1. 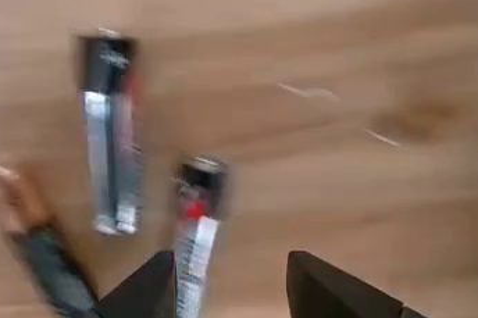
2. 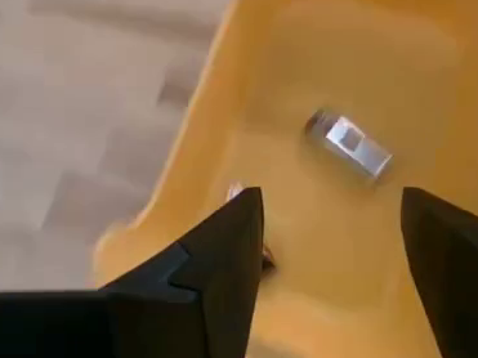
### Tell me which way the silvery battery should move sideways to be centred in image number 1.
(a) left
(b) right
(b) right

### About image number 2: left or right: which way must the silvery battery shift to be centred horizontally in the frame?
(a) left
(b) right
(a) left

